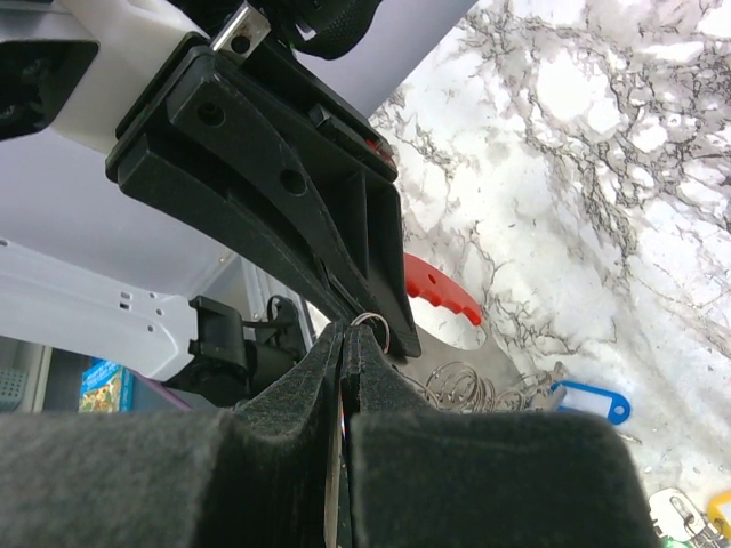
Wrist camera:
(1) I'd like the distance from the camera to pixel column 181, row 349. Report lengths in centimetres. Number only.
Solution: 38.2
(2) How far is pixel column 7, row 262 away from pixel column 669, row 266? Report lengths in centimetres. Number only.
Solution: 44.6
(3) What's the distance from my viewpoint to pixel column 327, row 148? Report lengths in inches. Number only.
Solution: 6.8
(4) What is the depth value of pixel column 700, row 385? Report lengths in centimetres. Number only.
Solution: 26.1
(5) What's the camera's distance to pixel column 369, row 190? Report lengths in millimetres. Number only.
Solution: 198
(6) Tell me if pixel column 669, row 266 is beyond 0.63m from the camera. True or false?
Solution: false
